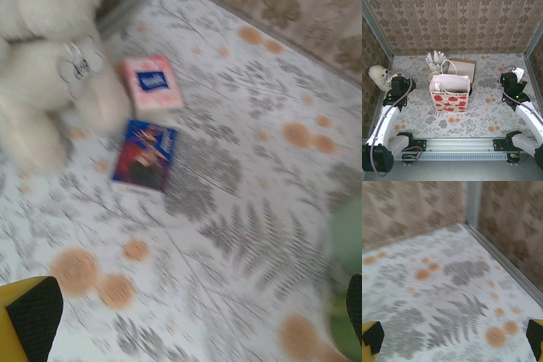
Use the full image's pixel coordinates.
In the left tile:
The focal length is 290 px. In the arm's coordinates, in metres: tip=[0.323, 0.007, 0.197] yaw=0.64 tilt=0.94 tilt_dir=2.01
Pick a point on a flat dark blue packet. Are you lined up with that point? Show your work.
Flat dark blue packet: pixel (146, 155)
Spot straight below the gripper: (145, 314)
Offset right in the image ≈ -0.012 m
Offset up in the image ≈ 0.141 m
Image right, in the arm's axes = (cos(yaw), sin(yaw)) = (cos(0.64), sin(0.64)) = (0.802, 0.597)
Image up, in the arm's axes = (-sin(yaw), cos(yaw)) = (-0.597, 0.802)
Move = offset right · image right + offset up · image up = -0.012 · (0.802, 0.597) + 0.141 · (-0.597, 0.802) = (-0.094, 0.106) m
Goal = tip + move = (0.323, 0.007) + (-0.094, 0.106) = (0.229, 0.113) m
Length of the move = √((-0.094)² + 0.106²) = 0.142 m
Lined up (within 0.02 m)? 0.142 ≥ 0.02, so no
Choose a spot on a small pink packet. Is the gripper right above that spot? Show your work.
Small pink packet: pixel (152, 82)
Spot straight below the gripper: (145, 314)
Offset right in the image ≈ -0.012 m, ignoring height (the point only appears right of the landing spot because of the viewpoint)
Offset up in the image ≈ 0.235 m
Image right, in the arm's axes = (cos(yaw), sin(yaw)) = (cos(0.64), sin(0.64)) = (0.802, 0.597)
Image up, in the arm's axes = (-sin(yaw), cos(yaw)) = (-0.597, 0.802)
Move = offset right · image right + offset up · image up = -0.012 · (0.802, 0.597) + 0.235 · (-0.597, 0.802) = (-0.150, 0.181) m
Goal = tip + move = (0.323, 0.007) + (-0.150, 0.181) = (0.173, 0.188) m
Length of the move = √((-0.150)² + 0.181²) = 0.235 m
Lined up (within 0.02 m)? 0.235 ≥ 0.02, so no
